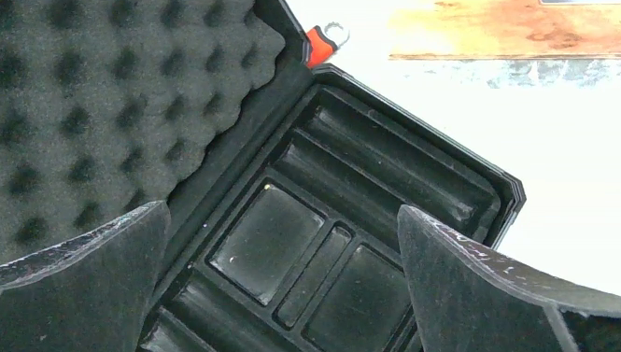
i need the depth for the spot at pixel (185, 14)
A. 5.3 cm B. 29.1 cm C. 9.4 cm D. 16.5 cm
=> B
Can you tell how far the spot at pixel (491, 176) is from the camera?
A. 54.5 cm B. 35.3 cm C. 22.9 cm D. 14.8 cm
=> B
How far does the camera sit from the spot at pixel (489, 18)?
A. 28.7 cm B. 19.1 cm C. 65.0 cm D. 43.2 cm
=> D
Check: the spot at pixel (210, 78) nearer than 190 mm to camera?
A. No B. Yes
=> A
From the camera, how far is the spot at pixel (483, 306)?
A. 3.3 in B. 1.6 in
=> A
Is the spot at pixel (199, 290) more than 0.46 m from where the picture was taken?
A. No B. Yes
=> A
